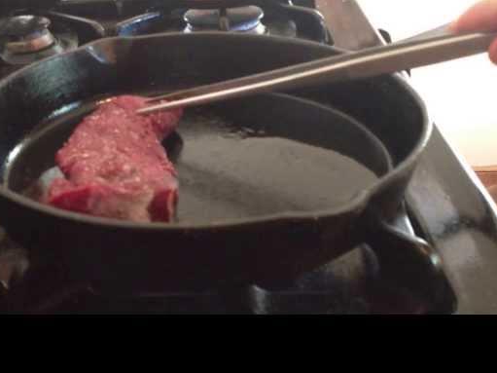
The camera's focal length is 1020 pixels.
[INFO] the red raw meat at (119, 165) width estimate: 0.10 metres
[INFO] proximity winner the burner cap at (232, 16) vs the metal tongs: The metal tongs
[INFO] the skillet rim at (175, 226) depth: 0.59 metres
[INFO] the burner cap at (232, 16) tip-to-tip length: 0.08 metres
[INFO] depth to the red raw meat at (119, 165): 0.74 metres
